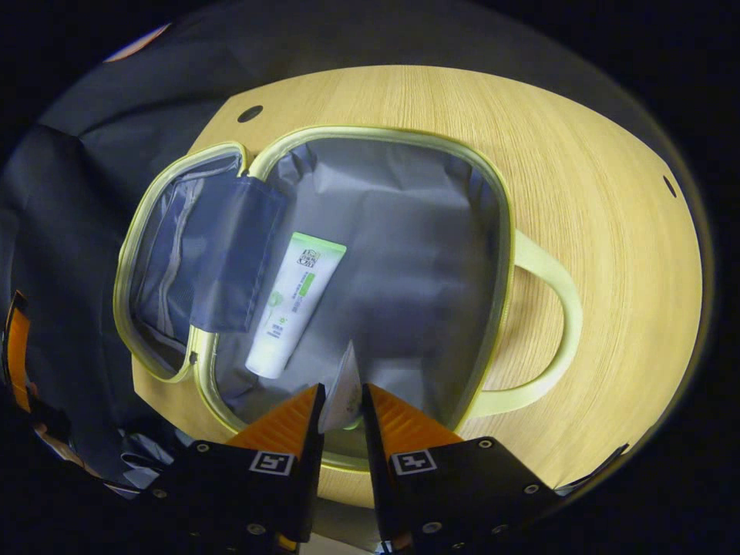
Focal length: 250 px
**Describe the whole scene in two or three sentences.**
An open bag with a grey lining and pale yellow-green trim lies on a light wood-grain surface, with its handle to the right. A white and green tube rests inside it, and a black and orange gripper reaches in from the bottom of the view. Dark fabric surrounds the surface on the left and at the top.

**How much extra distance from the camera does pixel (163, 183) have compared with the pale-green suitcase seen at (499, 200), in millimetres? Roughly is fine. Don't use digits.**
eighty-eight millimetres

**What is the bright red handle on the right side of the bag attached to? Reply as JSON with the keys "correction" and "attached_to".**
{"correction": "The handle is pale yellow-green, not bright red.", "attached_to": "the right edge of the open bag"}

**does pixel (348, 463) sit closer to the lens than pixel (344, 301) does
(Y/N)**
Y

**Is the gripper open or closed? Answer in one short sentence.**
The gripper is mostly closed, with a thin whitish item between its jaws.

